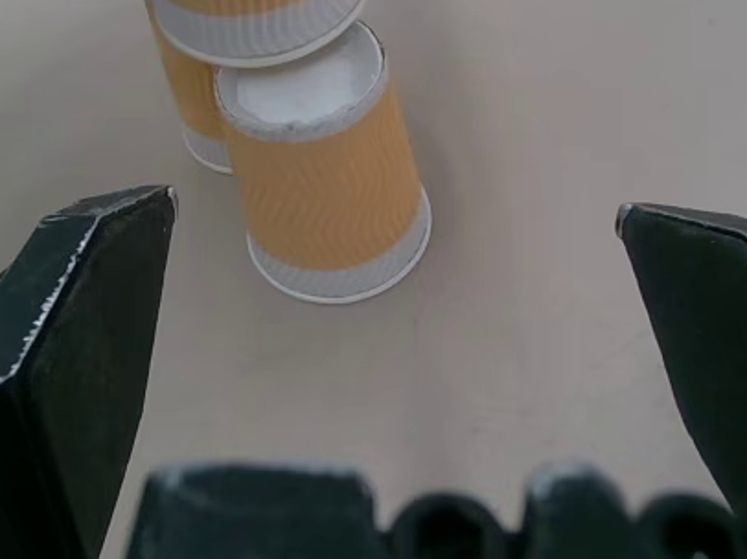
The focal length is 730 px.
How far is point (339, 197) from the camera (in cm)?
22.3
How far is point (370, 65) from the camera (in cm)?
21.5
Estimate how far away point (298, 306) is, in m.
0.27
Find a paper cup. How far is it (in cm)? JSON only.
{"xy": [337, 203], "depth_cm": 22.5}
